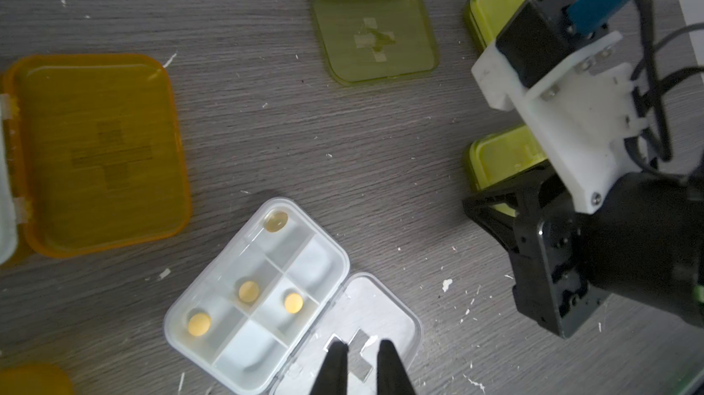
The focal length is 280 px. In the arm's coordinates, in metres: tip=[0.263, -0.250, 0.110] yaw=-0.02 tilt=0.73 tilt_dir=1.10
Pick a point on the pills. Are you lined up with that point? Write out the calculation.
Pills: at (293, 302)
Going straight down, the gripper lands at: (306, 311)
Error right in the image ≈ -0.007 m
Error up in the image ≈ 0.006 m
Image right, in the arm's axes = (cos(yaw), sin(yaw)) = (cos(-0.02), sin(-0.02)) = (1.000, -0.020)
Image up, in the arm's axes = (-sin(yaw), cos(yaw)) = (0.020, 1.000)
Move = error right × image right + error up × image up = -0.007 × (1.000, -0.020) + 0.006 × (0.020, 1.000) = (-0.007, 0.006) m
Target = tip + move = (0.263, -0.250) + (-0.007, 0.006) = (0.256, -0.244) m
Length of the move = √((-0.007)² + 0.006²) = 0.009 m
Lined up (within 0.02 m)? 0.009 < 0.02, so yes
